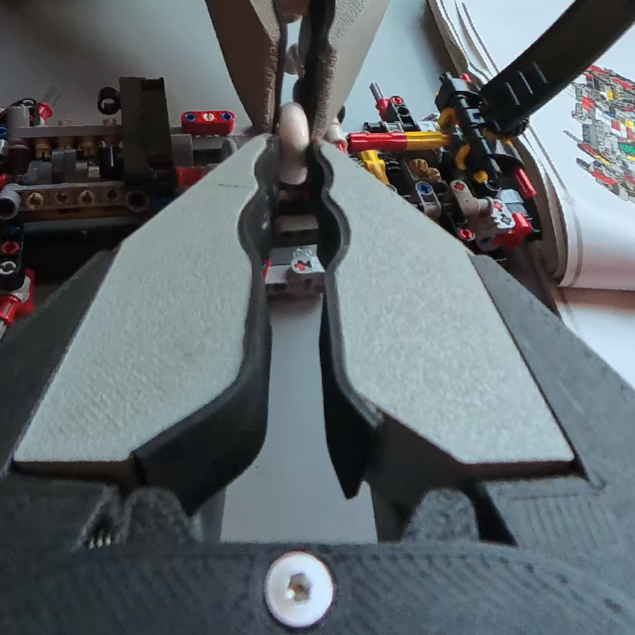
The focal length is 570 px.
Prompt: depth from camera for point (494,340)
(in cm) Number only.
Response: 8.3

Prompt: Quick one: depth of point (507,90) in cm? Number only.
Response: 20.5

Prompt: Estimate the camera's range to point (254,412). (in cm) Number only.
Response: 8.0

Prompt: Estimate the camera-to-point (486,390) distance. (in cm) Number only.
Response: 7.7

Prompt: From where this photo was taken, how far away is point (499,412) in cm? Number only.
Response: 7.5

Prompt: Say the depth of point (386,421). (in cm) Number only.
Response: 7.3

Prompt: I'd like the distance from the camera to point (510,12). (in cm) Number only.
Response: 35.8

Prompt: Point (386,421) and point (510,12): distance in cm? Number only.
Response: 38.1

